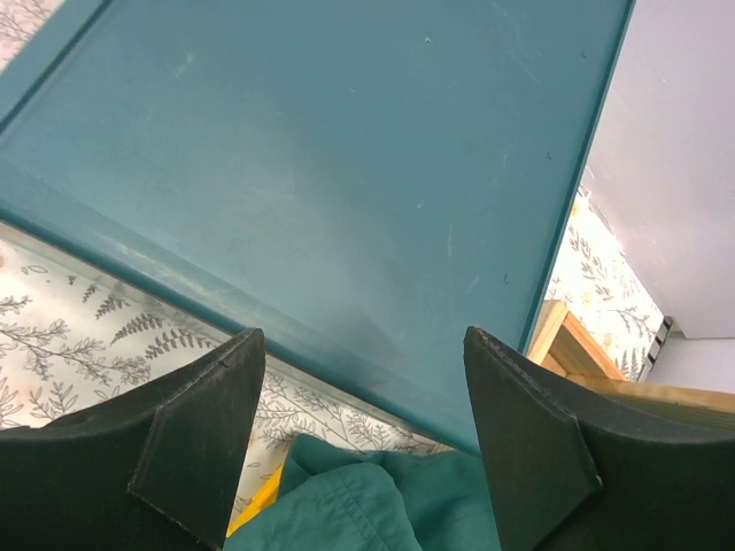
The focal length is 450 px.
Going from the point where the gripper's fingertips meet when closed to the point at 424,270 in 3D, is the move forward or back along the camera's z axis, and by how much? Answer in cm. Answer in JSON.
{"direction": "forward", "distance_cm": 5.3}

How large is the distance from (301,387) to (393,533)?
130 millimetres

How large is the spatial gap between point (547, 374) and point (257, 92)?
0.475ft

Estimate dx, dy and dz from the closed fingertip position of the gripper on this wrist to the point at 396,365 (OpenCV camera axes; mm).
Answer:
(14, 17, 41)

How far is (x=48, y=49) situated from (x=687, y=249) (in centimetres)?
59.7

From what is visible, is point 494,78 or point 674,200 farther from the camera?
point 674,200

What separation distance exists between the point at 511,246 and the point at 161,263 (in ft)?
0.54

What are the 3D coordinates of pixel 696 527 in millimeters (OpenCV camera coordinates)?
(36, 27, 49)

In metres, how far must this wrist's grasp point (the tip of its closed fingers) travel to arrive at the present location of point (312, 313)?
0.03

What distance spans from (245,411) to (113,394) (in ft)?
0.66

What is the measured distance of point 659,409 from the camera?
0.38 m

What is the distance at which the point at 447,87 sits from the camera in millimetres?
220

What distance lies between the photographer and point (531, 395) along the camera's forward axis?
90mm

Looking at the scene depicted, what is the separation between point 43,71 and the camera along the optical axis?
0.454 feet

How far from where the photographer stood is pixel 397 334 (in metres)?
0.19

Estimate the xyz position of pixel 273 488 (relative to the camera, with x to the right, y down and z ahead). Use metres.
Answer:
(-0.066, 0.145, 0.313)

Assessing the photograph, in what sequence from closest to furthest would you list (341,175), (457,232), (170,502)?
(170,502) → (341,175) → (457,232)

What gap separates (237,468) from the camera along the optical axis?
118 mm

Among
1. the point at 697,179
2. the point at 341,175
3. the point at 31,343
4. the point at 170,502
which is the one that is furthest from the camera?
the point at 697,179

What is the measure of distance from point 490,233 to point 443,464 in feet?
0.63

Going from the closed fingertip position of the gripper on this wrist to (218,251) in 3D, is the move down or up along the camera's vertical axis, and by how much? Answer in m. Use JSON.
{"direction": "up", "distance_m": 0.029}

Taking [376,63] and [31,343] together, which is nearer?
[376,63]

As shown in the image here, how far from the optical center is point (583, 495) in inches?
2.65

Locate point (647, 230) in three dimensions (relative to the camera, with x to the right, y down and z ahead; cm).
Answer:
(32.7, -5.9, 52.4)

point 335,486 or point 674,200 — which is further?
point 674,200

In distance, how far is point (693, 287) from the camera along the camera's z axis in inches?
21.34

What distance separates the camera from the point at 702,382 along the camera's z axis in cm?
53.7
